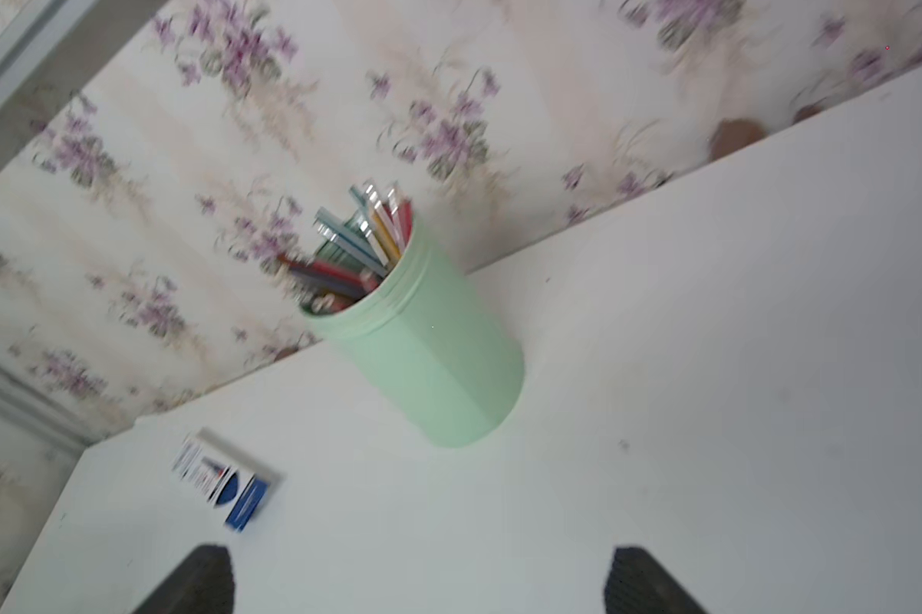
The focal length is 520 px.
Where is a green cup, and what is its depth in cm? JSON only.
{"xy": [420, 335], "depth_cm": 32.9}
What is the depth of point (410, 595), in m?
0.34
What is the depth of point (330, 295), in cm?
35.8
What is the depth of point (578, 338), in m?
0.40
